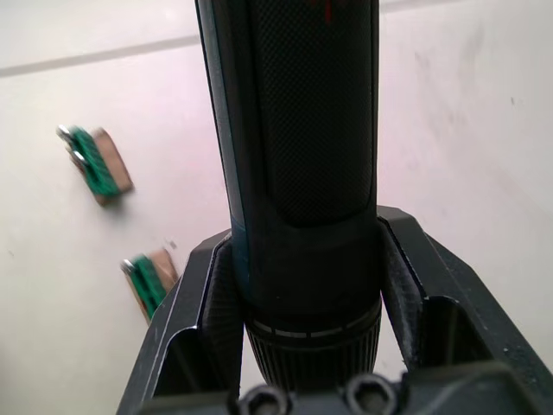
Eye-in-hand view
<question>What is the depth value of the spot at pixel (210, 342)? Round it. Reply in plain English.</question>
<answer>Depth: 6 centimetres.</answer>
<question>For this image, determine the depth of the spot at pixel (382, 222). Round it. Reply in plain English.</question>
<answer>8 centimetres.</answer>
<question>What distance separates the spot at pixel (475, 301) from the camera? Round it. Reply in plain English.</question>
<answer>It's 6 centimetres away.</answer>
